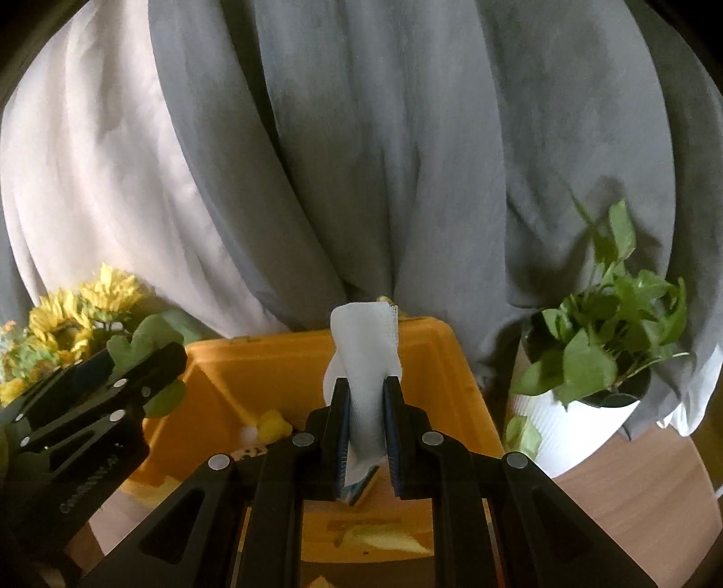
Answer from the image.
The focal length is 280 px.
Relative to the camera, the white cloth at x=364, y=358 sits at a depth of 0.124 m.
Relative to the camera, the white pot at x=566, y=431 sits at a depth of 0.160 m.
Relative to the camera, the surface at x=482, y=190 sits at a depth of 0.184 m.
